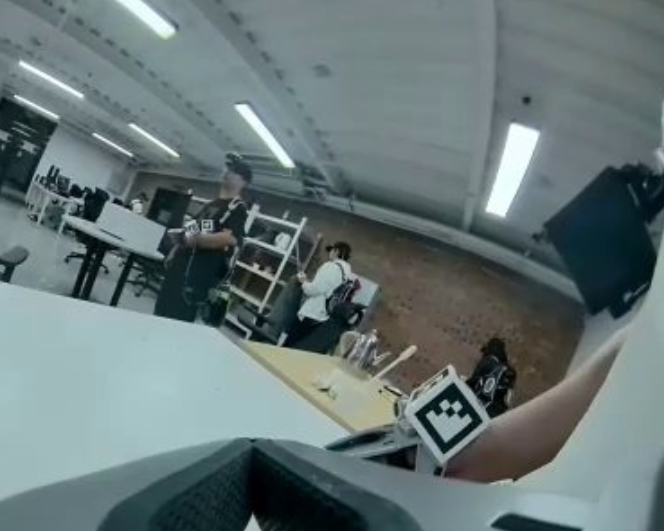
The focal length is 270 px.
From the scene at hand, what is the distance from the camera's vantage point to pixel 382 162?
3.464 meters

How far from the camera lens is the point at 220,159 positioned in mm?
4786

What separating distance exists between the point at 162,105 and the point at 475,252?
16.751ft

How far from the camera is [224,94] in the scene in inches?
121.48

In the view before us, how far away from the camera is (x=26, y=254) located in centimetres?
67.4

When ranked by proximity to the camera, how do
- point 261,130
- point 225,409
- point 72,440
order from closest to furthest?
point 72,440 < point 225,409 < point 261,130

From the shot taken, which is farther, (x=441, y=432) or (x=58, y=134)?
(x=58, y=134)

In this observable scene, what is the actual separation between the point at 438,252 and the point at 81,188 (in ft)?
21.243

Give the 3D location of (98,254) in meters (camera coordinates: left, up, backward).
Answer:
(1.844, 0.156, -1.674)

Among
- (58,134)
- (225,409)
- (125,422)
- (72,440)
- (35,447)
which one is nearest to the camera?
(35,447)

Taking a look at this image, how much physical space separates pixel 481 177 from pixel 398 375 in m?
2.483

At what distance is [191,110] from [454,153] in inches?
142.07

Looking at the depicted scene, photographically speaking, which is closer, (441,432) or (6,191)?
(441,432)

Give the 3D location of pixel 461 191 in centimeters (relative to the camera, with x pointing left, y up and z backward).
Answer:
(-153.1, 86.9, -325.5)

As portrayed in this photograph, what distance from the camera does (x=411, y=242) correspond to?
4.130m

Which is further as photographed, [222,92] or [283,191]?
[283,191]

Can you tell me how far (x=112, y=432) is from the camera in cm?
18.1

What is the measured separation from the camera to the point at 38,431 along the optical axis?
117 millimetres

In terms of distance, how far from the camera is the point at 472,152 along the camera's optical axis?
8.491ft

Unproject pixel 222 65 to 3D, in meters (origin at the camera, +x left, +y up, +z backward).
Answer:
(1.034, 2.254, -2.555)

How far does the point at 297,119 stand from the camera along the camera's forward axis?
9.988 ft

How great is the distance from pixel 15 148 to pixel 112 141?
2.210 meters

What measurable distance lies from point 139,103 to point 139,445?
213.12 inches
